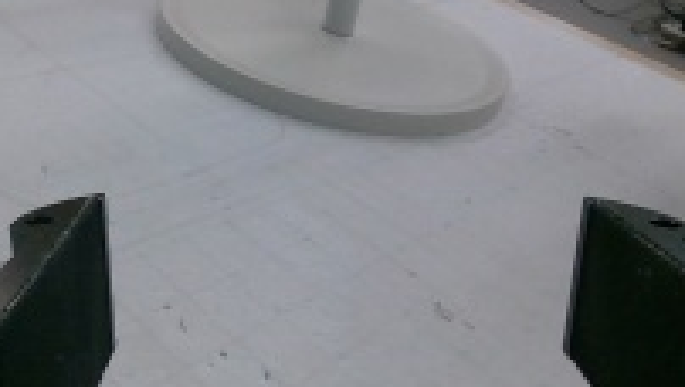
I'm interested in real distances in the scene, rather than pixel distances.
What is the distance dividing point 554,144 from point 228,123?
18.0cm

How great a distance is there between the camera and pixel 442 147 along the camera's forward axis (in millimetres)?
371

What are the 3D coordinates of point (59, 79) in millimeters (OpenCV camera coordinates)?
(-133, -53, 335)

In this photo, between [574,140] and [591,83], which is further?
[591,83]

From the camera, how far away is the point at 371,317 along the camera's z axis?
25.0cm

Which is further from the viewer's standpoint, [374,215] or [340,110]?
[340,110]

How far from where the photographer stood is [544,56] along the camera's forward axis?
532mm

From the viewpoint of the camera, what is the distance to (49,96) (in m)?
0.319

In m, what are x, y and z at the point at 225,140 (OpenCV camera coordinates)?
(-0.053, -0.023, 0.325)

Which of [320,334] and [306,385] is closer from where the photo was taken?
[306,385]

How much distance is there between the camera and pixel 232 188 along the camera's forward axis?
0.961ft

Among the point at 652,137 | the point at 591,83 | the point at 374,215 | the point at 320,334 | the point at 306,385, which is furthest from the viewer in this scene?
the point at 591,83

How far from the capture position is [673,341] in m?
0.084

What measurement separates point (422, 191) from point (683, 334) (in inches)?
9.74

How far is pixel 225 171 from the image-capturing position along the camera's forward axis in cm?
30.3

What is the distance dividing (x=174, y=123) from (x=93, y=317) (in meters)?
0.234

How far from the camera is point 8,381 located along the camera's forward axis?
0.231 ft

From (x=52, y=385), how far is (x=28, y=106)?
25.5cm

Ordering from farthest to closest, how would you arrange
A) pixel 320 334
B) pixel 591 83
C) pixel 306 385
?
1. pixel 591 83
2. pixel 320 334
3. pixel 306 385

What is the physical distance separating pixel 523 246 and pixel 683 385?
23.3 cm

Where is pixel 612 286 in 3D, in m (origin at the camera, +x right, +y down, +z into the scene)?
(0.034, 0.012, 0.097)

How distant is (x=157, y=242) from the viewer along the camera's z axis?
254 mm

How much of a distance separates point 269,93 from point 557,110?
0.188 meters
